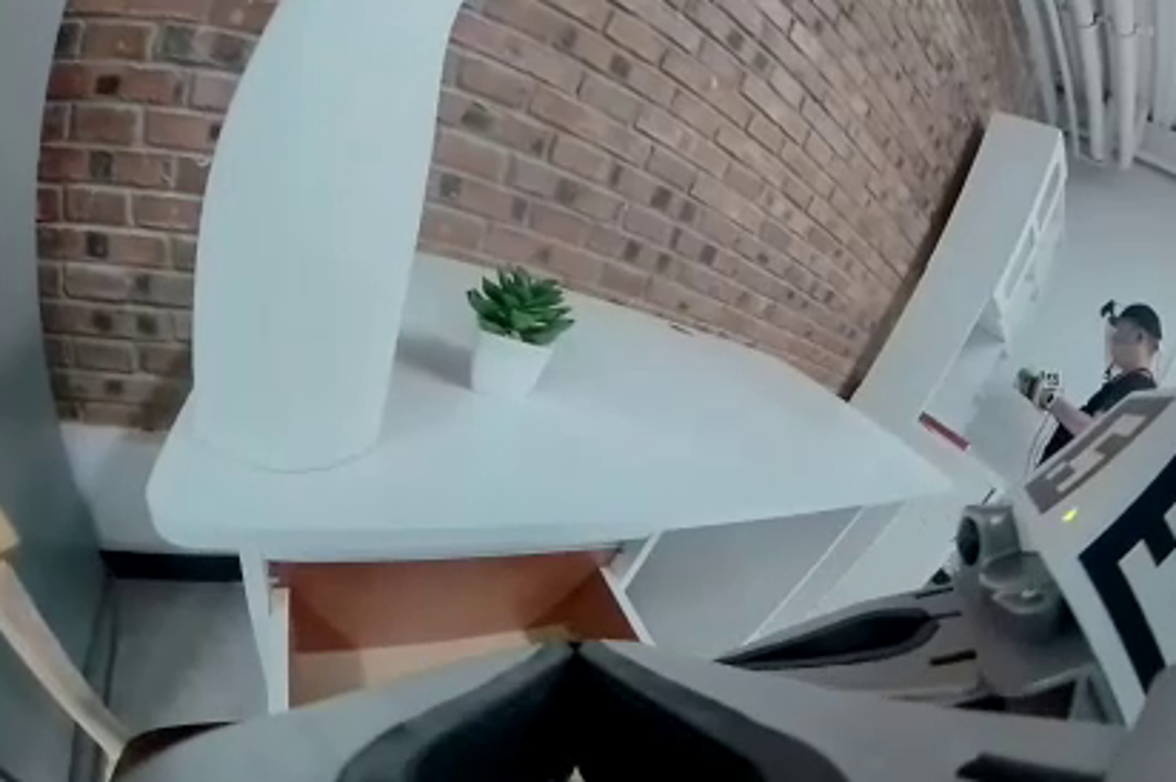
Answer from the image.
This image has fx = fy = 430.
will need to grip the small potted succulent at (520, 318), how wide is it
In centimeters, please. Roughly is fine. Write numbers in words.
Five centimetres
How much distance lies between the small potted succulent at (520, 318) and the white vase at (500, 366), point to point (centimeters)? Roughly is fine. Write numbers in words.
Four centimetres
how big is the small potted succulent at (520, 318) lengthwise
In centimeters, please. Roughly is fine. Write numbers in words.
Nine centimetres
